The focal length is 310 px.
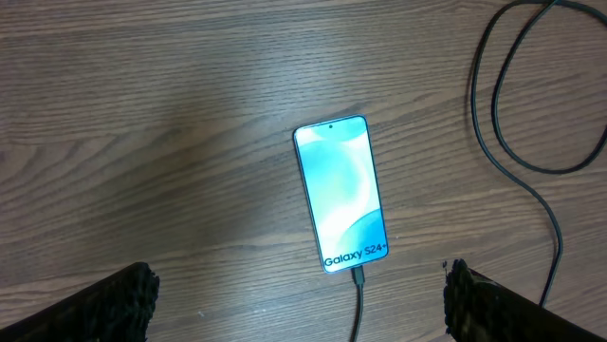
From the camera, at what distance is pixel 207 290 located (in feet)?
1.039

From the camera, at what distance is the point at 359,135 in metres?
0.309

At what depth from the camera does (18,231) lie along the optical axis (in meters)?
0.276

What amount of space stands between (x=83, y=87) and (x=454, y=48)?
0.360 m

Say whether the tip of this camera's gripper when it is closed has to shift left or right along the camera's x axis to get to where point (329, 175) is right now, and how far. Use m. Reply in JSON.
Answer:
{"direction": "right", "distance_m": 0.026}

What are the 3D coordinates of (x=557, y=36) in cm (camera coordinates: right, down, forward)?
(28.3, -15.1, 34.1)

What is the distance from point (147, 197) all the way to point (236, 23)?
7.17 inches

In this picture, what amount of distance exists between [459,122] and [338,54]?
0.154 meters

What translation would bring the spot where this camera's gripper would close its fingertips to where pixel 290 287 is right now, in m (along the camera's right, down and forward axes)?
(-0.014, 0.091, 0.238)

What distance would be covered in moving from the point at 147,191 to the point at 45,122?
4.00 inches

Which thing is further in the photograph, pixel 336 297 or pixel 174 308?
pixel 336 297

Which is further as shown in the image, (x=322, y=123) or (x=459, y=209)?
(x=459, y=209)

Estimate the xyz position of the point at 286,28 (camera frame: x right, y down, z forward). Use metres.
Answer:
(-0.016, -0.134, 0.289)

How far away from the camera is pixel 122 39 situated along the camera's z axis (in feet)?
0.873

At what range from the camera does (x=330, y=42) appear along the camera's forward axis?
298 millimetres

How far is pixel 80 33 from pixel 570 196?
558 millimetres

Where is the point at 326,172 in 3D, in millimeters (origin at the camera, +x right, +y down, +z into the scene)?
(23, 1, 310)

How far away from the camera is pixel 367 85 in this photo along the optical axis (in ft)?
1.023

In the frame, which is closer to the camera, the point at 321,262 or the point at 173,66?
the point at 173,66

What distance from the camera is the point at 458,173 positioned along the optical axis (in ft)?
1.138

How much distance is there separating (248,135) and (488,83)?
26.6 centimetres

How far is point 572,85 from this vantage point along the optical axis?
0.355 m

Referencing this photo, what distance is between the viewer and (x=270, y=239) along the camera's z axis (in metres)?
0.320

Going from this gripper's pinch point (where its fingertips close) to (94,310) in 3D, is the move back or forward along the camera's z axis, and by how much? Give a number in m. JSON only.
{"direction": "back", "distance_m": 0.025}

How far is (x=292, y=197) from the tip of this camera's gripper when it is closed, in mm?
222
